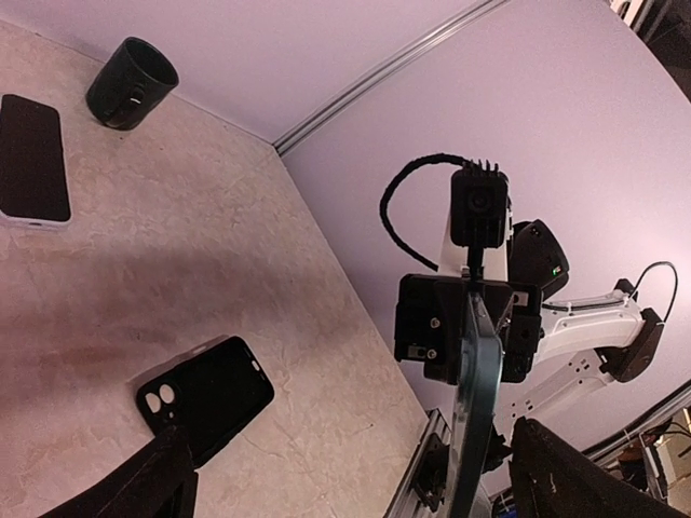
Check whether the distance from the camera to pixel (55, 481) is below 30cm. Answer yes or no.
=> Yes.
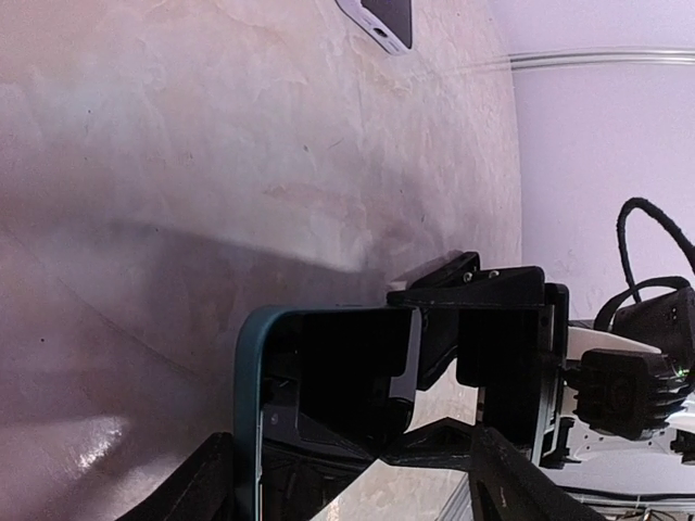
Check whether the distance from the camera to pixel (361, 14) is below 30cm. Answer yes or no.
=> Yes.
